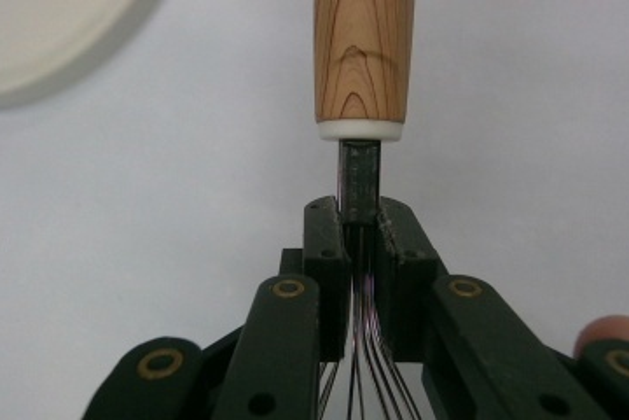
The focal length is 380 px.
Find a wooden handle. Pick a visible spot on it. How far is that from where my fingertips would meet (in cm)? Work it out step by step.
Where the fingertips would meet: at (354, 231), depth ~ 11.2 cm
Wooden handle: at (362, 27), depth ~ 8.1 cm
Ahead = object depth - fingertip depth = 8.1 - 11.2 = -3.1 cm
Right of the fingertips ~ -0.1 cm
Down from the fingertips ~ -4.5 cm
Total distance = sqrt(ahead**2 + right**2 + down**2) = sqrt((-3.1)**2 + (-0.1)**2 + (-4.5)**2) = 5.5 cm
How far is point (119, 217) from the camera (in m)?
0.170
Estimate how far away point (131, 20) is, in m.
0.177
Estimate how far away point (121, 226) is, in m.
0.170
